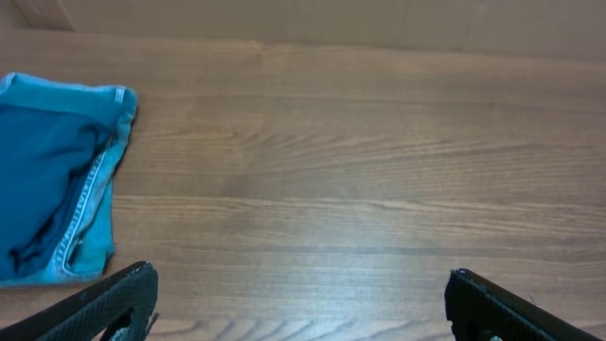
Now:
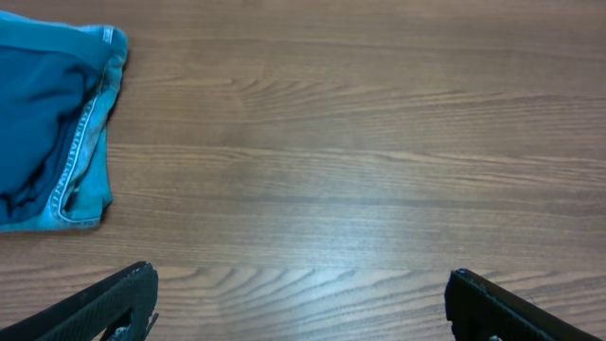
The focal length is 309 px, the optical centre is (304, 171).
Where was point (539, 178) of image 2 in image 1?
[529, 225]
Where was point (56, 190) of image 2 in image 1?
[61, 244]
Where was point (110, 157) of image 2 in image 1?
[115, 209]
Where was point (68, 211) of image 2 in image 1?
[72, 264]
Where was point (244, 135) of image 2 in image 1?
[244, 186]
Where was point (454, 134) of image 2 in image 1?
[445, 183]
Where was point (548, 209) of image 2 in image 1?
[541, 256]
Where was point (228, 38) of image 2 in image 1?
[230, 94]
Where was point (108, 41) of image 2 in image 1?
[119, 100]
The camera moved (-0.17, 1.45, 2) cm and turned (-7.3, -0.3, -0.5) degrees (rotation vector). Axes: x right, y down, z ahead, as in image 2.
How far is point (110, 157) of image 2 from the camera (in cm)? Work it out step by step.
Same point in image 1: (115, 209)
Lens distortion: small
With the camera's turn undone = (115, 209) rotated by (7.3, 0.3, 0.5) degrees = (118, 168)
Parallax in y = 168 - 157 = 11 px
Pixels from centre = 168 - 171 = -3 px
Depth = (focal length * move down - pixels from centre * move ahead) / parallax = (309 * 1.45 - (-3) * 2) / 11 = (448.05 - (-6)) / 11 = 454.05 / 11 = 41.3 cm
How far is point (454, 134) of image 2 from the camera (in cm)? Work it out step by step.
Same point in image 1: (445, 183)
Lens distortion: small
With the camera's turn undone = (445, 183) rotated by (7.3, 0.3, 0.5) degrees = (447, 145)
Parallax in y = 145 - 134 = 11 px
Pixels from centre = 145 - 171 = -26 px
Depth = (focal length * move down - pixels from centre * move ahead) / parallax = (309 * 1.45 - (-26) * 2) / 11 = (448.05 - (-52)) / 11 = 500.05 / 11 = 45.5 cm
